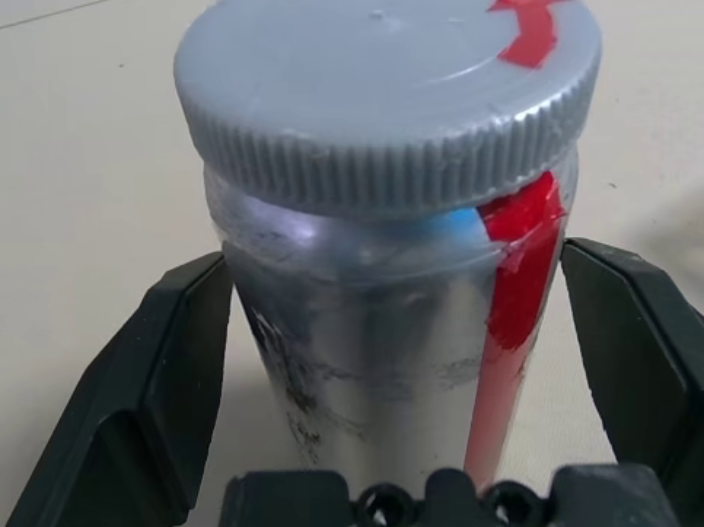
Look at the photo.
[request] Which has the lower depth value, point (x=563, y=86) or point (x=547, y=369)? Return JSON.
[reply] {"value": "point (x=563, y=86)"}
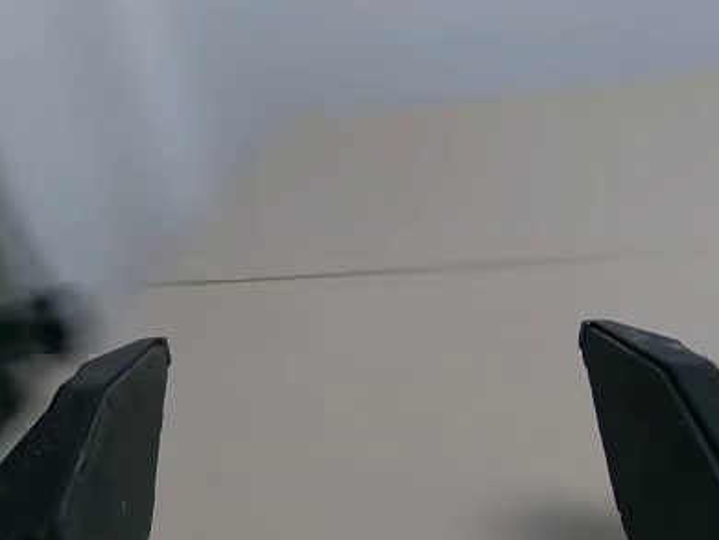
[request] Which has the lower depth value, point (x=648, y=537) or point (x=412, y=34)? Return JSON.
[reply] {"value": "point (x=648, y=537)"}
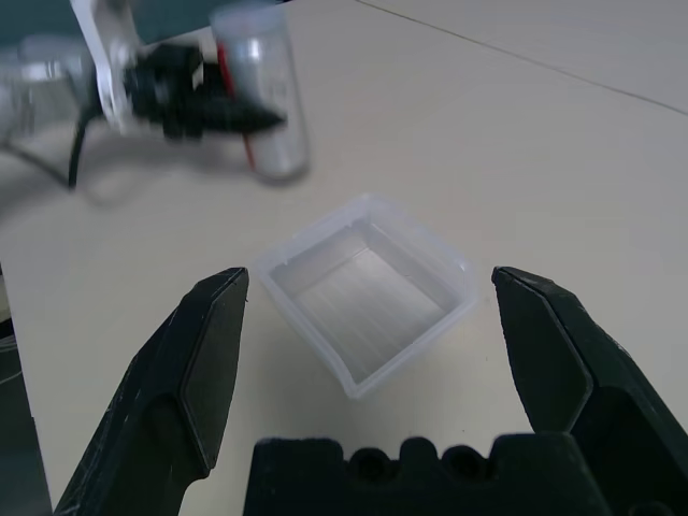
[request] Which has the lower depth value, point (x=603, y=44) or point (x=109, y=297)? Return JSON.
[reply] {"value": "point (x=109, y=297)"}
